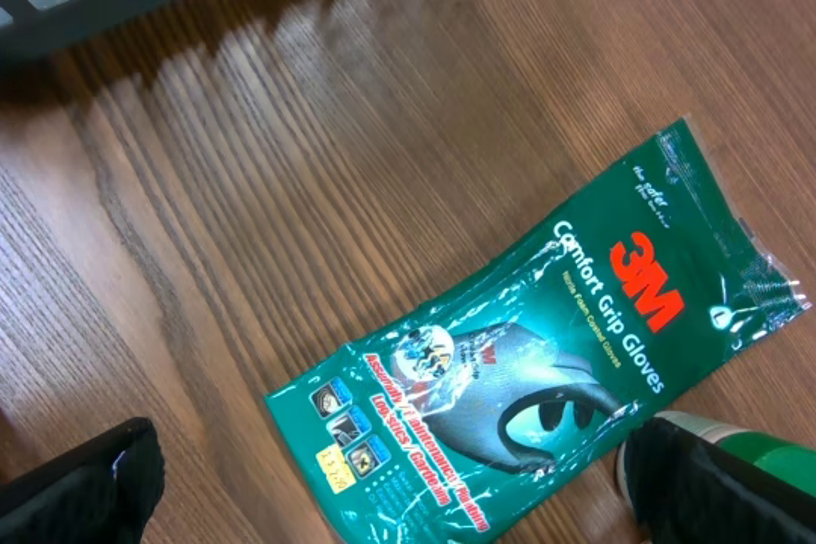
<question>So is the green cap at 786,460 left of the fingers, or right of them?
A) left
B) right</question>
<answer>B) right</answer>
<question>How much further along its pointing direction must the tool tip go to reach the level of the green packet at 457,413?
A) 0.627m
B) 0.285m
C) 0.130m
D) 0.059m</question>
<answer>C) 0.130m</answer>
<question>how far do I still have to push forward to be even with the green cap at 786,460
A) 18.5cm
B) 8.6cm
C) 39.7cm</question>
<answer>B) 8.6cm</answer>
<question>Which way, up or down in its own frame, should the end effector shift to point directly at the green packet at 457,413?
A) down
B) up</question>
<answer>A) down</answer>
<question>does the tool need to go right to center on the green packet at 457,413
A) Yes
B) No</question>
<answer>A) Yes</answer>
